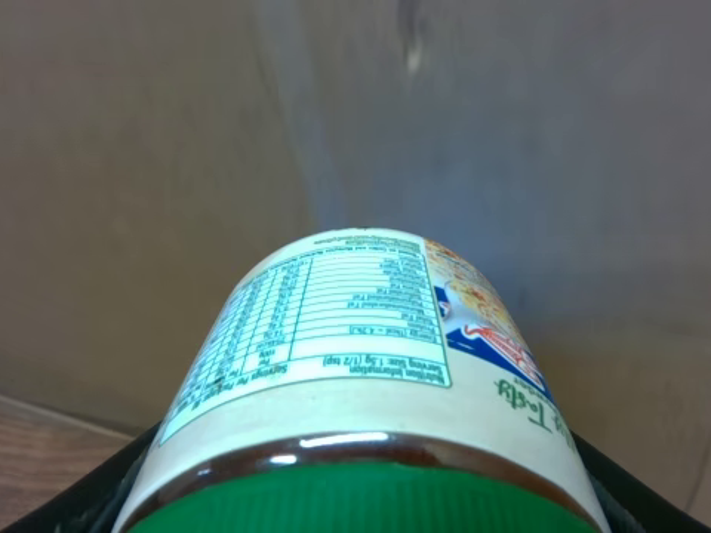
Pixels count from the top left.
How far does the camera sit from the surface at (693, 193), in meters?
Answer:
0.125m
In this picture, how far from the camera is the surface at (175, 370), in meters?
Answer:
0.266m
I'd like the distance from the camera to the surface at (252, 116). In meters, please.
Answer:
0.154m
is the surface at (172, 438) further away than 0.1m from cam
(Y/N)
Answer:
N
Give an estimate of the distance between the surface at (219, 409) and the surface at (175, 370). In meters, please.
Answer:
0.218m
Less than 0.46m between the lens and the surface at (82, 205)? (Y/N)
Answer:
Y
